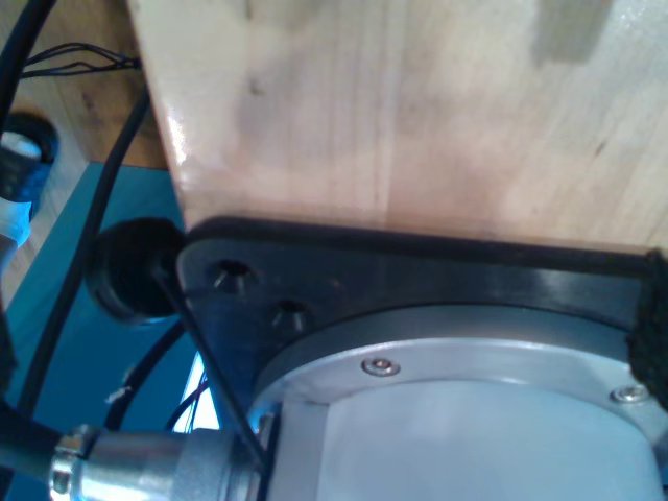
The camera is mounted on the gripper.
Prompt: Depth difference? point 73,210 vs. point 458,150.
a: 88.5 centimetres
b: 183.1 centimetres
Response: a

Prompt: Camera distance of point 425,58?
a: 32.7 centimetres
b: 18.2 centimetres
c: 10.2 centimetres
Response: c

Prompt: nearer the camera? point 326,326 or point 68,121
a: point 326,326
b: point 68,121
Response: a

